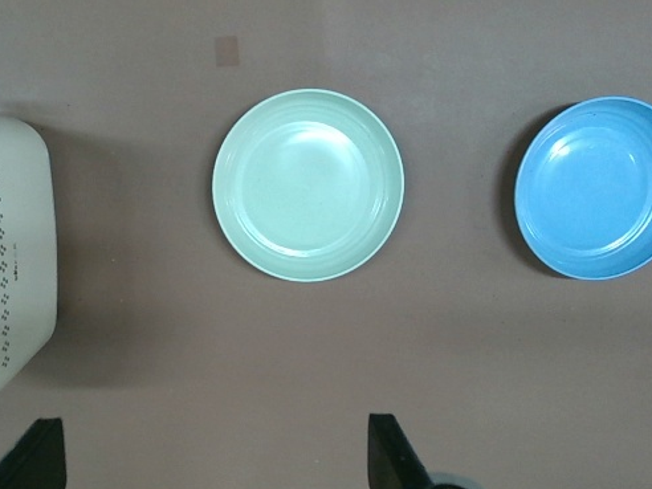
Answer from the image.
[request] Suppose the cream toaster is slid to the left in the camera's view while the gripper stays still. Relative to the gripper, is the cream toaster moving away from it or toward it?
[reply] Away from it.
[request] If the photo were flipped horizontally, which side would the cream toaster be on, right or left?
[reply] Right.
